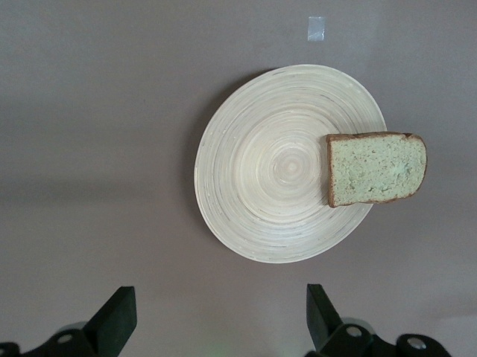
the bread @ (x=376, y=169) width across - 146 mm.
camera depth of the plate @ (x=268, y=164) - 439 mm.
